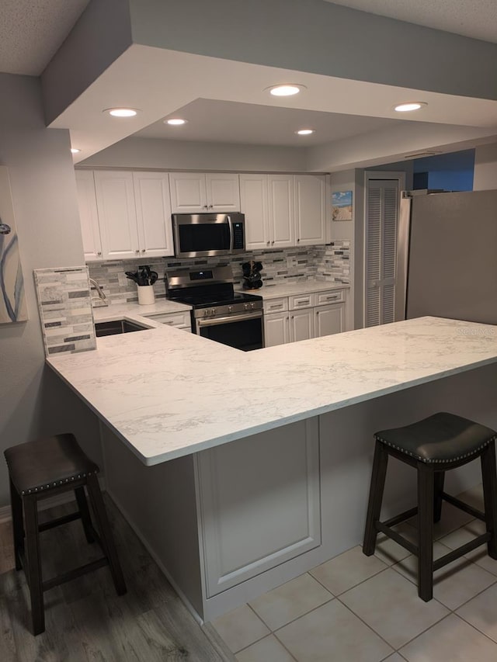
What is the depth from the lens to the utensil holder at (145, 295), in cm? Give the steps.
Opposite edges: (146, 285), (146, 305)
True span across the view ~ 18.8 cm
Apparent span = 305 - 285 = 20 px
Focal length ~ 480 px
Distance from the camera = focal length * true span / apparent span = 480 * 18.8 / 20 = 451.2 cm
